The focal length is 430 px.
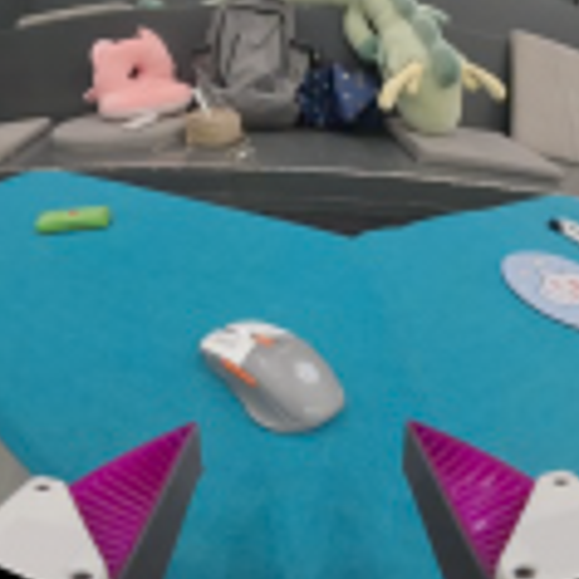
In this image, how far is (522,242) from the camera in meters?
0.601

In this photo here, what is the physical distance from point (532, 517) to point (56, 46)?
166.0cm

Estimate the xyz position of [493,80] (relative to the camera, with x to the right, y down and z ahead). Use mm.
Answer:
(544, -554, 959)

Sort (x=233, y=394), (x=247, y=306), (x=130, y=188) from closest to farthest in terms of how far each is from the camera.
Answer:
(x=233, y=394) → (x=247, y=306) → (x=130, y=188)

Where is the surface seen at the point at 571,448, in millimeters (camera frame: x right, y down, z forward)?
(215, 127, 261)

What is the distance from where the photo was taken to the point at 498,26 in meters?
1.631

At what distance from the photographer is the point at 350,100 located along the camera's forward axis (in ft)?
3.743

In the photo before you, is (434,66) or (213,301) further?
(434,66)

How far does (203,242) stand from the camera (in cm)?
54.4

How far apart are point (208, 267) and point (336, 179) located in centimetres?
48.1

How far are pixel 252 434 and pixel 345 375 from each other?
96 millimetres

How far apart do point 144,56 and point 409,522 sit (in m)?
1.359

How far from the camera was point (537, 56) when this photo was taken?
3.867 ft

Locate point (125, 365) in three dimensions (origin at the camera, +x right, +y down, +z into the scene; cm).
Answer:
(-13.7, 6.4, 33.6)

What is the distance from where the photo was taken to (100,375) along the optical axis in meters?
0.322

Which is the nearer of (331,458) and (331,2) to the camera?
(331,458)

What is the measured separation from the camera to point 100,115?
1161mm

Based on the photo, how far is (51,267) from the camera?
1.515ft

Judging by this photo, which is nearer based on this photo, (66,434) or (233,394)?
(66,434)

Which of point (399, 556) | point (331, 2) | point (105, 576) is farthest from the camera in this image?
point (331, 2)

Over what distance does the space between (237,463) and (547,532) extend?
0.218 meters

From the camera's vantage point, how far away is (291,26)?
1.109 m

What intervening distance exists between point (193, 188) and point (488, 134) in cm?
102.0
